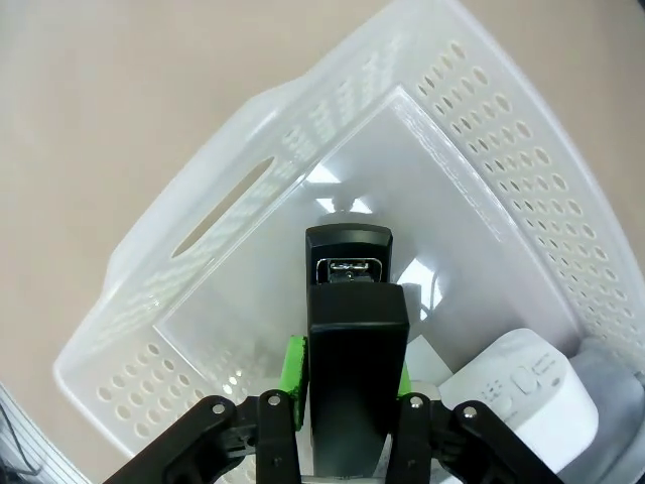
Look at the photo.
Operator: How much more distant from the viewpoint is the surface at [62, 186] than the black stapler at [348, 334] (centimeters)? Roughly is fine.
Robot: The range offset of the surface at [62, 186] beyond the black stapler at [348, 334] is 10 cm.
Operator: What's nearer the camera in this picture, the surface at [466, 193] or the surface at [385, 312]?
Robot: Out of the surface at [466, 193] and the surface at [385, 312], closest to the camera is the surface at [385, 312].
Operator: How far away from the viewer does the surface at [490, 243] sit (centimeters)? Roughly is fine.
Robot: The depth of the surface at [490, 243] is 16 cm.
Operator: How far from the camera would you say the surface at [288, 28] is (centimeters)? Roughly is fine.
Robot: Along the camera's viewing axis, the surface at [288, 28] is 17 cm out.
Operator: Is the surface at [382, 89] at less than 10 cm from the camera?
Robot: no
